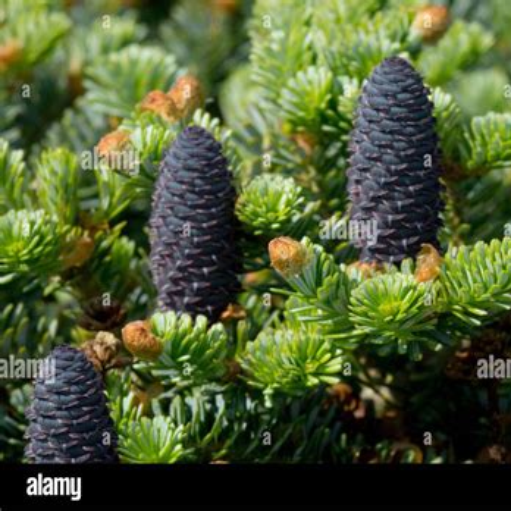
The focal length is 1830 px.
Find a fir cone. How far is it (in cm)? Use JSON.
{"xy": [394, 165], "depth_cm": 65.0}
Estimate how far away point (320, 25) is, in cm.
75.7
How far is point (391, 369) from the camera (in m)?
0.709
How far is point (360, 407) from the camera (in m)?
0.716
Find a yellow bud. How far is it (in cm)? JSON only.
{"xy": [187, 96], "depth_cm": 71.8}
